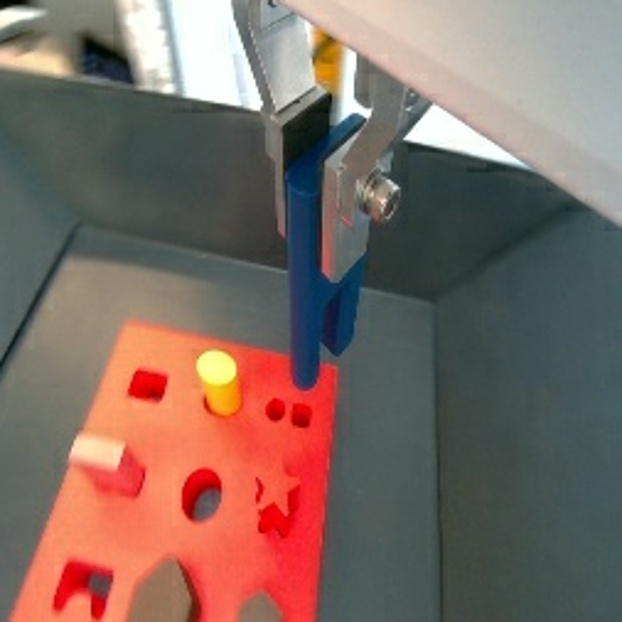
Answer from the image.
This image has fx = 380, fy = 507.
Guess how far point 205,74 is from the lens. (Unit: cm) Around 46.3 centimetres.
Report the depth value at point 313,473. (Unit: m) Around 0.350 metres.
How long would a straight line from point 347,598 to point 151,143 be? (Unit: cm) Around 41.4 centimetres.
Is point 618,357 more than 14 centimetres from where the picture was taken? Yes.
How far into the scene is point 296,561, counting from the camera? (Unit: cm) Around 31.7 centimetres.
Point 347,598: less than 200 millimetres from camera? No.
